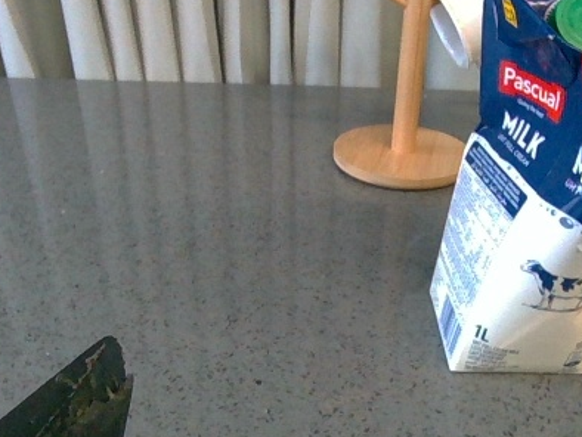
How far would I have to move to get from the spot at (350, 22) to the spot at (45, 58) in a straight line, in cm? approx 39.5 centimetres
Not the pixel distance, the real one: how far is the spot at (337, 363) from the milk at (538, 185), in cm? Looks like 13.5 centimetres.
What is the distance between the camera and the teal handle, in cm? I can't answer that: there isn't a teal handle in the photo.
